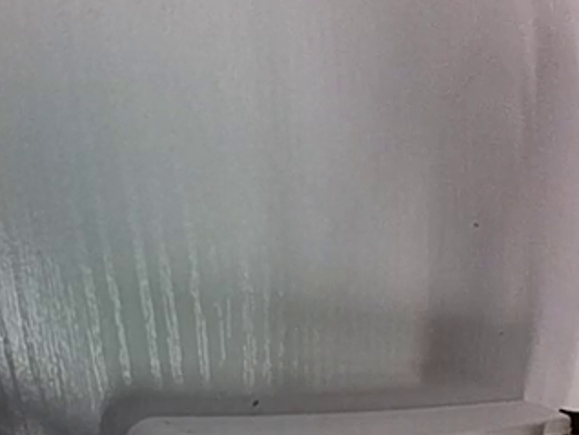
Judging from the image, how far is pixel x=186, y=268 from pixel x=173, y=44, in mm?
38 millimetres.
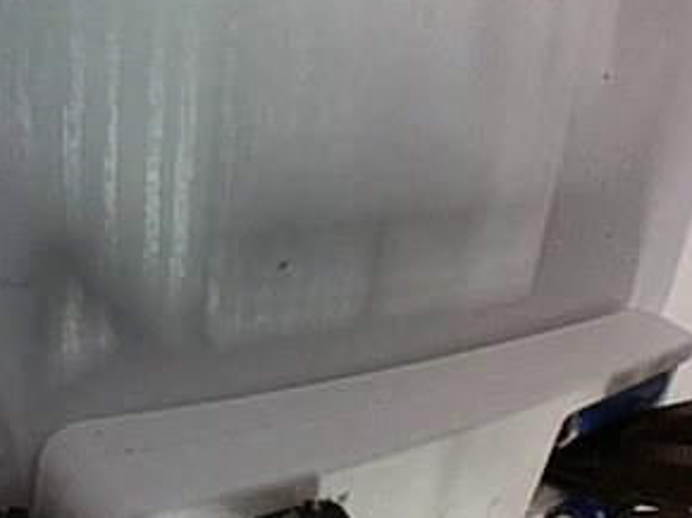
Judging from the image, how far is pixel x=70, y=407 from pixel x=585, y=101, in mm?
105 millimetres.
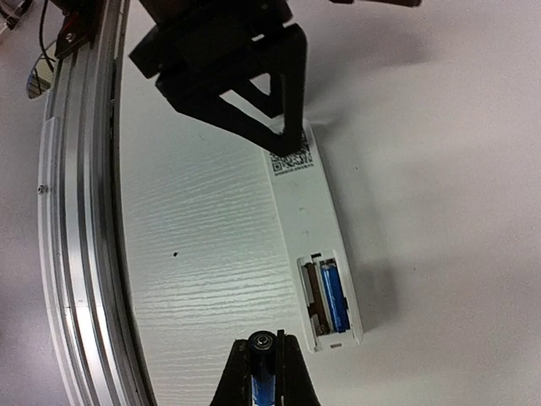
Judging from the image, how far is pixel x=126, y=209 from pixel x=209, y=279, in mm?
97 millimetres.
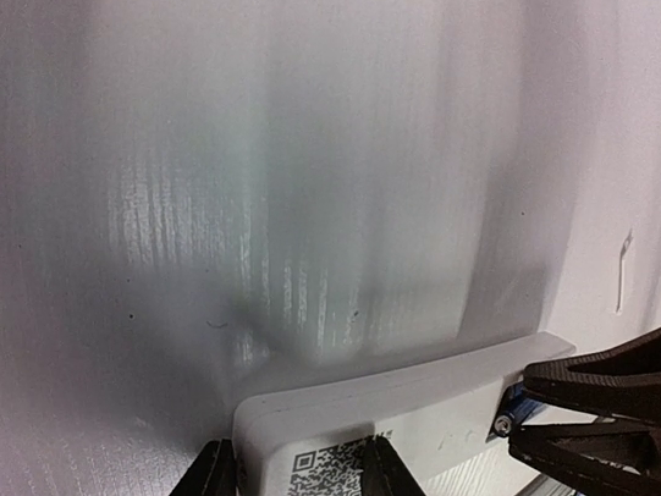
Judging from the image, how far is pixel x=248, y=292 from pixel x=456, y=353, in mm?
86 millimetres.
